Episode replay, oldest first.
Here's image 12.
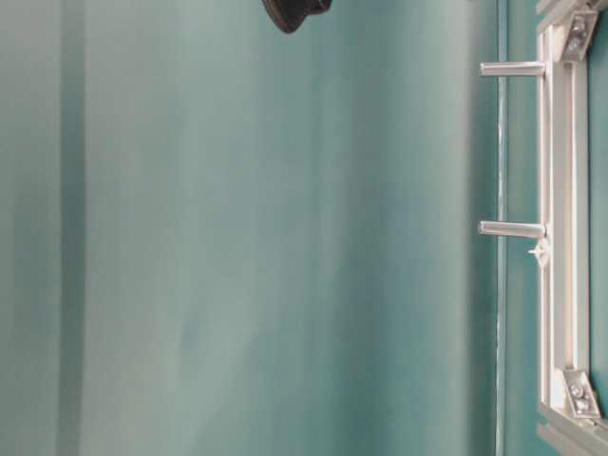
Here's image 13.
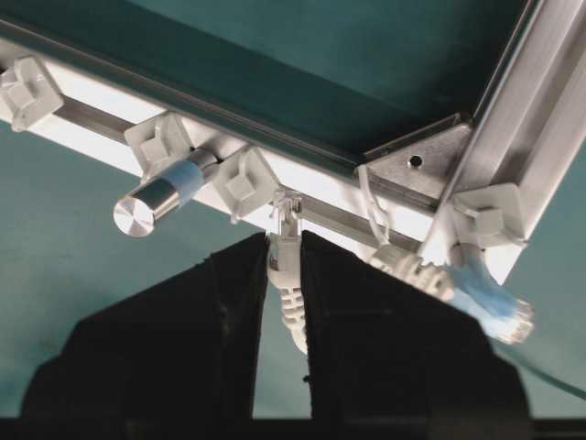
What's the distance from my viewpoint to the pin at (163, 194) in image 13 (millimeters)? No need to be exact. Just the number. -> 171
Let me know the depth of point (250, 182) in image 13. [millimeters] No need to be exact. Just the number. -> 208
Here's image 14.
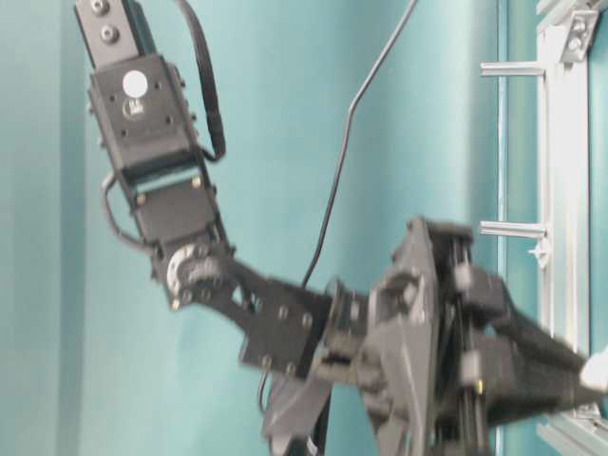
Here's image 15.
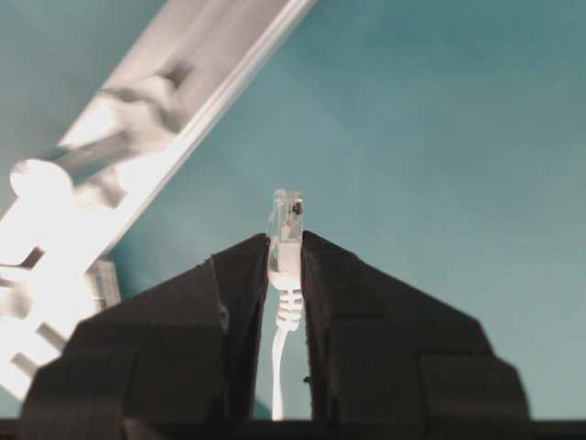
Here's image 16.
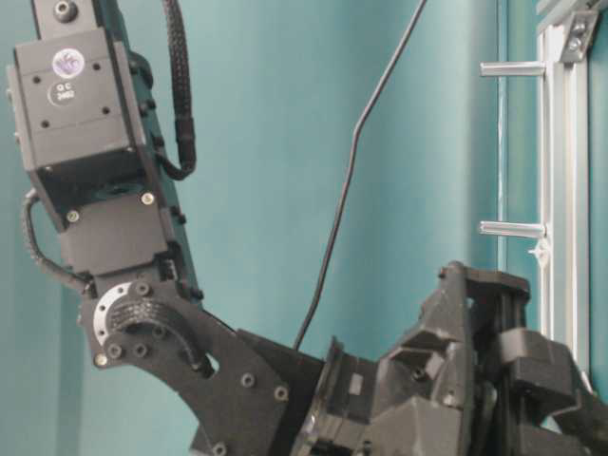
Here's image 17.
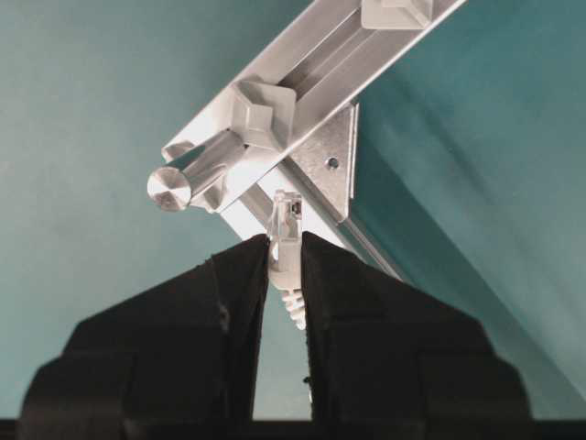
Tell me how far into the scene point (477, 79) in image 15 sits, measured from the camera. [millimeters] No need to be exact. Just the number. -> 205
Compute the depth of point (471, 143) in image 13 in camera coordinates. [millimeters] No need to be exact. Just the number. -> 193
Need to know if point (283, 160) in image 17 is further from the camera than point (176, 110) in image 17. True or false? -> False.
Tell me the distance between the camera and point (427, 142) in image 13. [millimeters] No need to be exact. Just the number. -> 199
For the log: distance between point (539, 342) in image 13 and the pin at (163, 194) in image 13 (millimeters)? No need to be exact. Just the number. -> 158
